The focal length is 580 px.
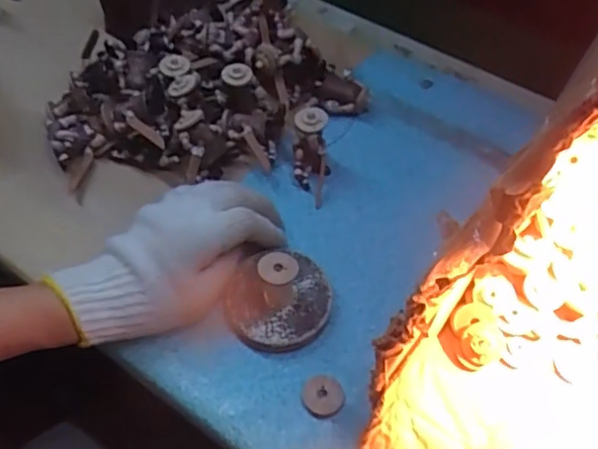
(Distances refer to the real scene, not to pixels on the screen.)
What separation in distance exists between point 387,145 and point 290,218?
0.121 metres

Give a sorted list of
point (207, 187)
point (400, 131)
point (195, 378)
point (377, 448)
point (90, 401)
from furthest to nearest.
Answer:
1. point (90, 401)
2. point (400, 131)
3. point (207, 187)
4. point (195, 378)
5. point (377, 448)

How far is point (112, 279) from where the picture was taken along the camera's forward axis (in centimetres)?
40.0

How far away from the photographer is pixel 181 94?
510mm

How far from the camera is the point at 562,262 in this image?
41.6 centimetres

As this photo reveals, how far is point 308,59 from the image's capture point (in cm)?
55.9

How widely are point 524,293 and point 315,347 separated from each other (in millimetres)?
152

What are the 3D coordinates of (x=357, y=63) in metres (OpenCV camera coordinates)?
(0.059, -0.164, 0.596)

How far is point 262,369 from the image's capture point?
417 millimetres

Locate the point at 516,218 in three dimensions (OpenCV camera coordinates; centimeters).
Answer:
(6.6, -0.2, 17.9)

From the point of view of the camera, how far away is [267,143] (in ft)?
1.712

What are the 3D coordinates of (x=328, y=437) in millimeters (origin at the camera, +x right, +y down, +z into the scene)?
(20, 142, 390)

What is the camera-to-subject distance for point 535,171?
0.529ft

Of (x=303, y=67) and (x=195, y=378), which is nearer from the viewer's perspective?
(x=195, y=378)

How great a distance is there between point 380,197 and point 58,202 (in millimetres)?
277

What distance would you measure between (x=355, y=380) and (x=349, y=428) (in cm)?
3.4

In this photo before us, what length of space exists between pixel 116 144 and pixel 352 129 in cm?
21.6

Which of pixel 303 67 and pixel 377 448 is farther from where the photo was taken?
pixel 303 67

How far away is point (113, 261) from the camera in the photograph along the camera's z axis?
16.27 inches

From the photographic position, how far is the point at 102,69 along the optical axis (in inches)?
21.32

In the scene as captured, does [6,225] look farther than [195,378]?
Yes

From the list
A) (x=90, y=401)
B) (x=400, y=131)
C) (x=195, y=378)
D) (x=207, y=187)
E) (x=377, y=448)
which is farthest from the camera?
(x=90, y=401)
